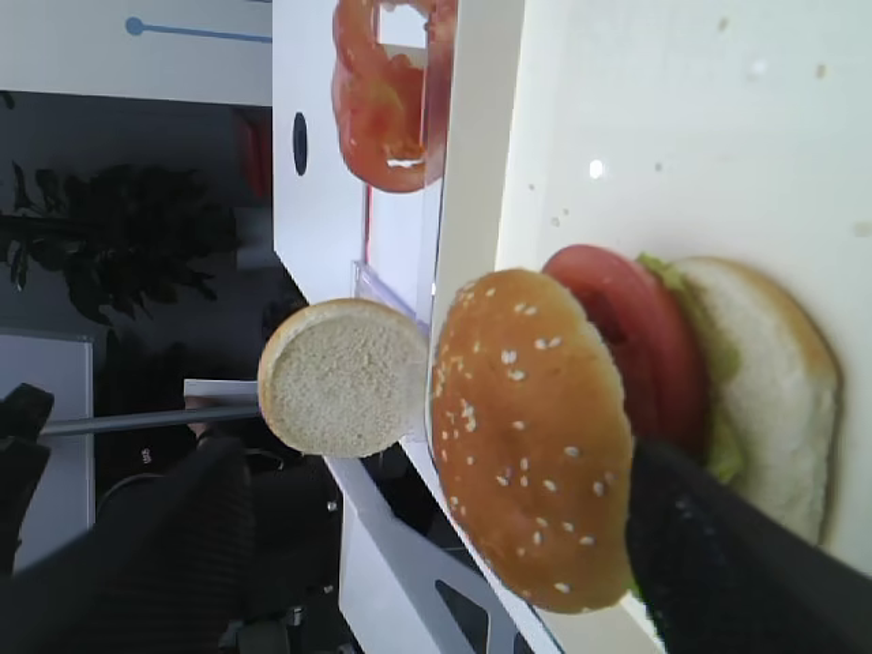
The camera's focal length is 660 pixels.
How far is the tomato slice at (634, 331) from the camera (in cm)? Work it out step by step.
Actual size ≈ 5.9 cm
Endpoints: (585, 244), (702, 451)
Size in the image = sqrt((702 - 585)^2 + (451 - 244)^2) = 238 px
Depth = focal length * actual size / size in the image = 660 * 5.9 / 238 = 16.4 cm
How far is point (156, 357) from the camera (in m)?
3.18
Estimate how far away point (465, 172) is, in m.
0.27
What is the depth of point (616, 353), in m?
0.15
